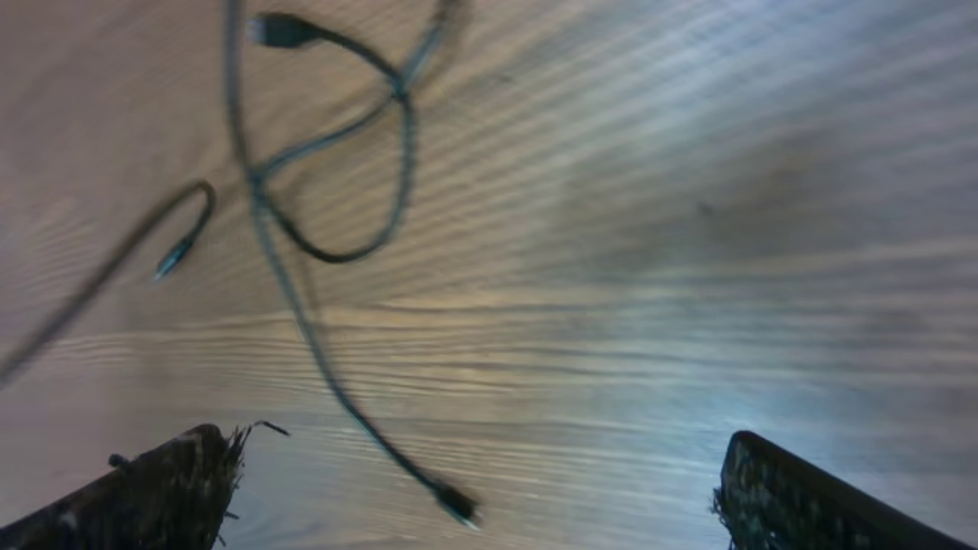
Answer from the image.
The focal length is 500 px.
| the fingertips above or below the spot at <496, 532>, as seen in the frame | Above. |
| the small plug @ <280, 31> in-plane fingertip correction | 10.9 cm left / 7.9 cm up. |
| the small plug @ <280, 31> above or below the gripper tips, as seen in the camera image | Above. |
